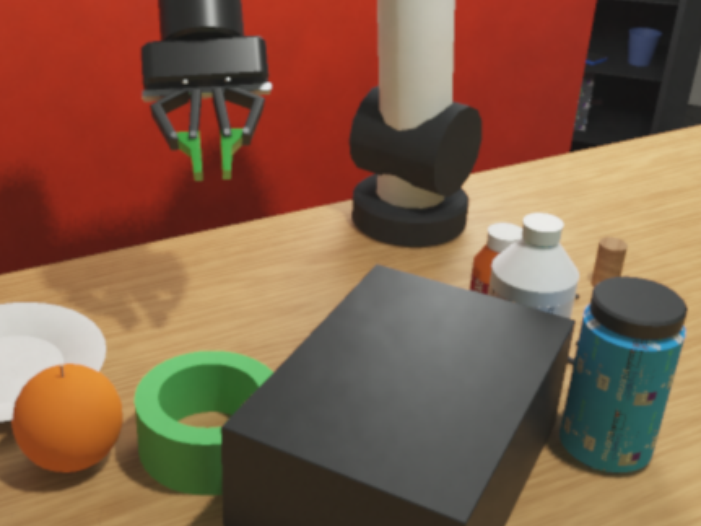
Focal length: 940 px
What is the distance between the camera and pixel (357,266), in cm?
96.0 cm
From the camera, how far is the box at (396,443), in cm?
58.2 cm
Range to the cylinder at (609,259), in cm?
92.4 cm
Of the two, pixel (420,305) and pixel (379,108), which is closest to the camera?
pixel (420,305)
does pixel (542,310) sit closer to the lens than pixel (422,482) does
no
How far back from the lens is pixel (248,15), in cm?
126.9 cm
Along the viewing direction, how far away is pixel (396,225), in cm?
98.4 cm
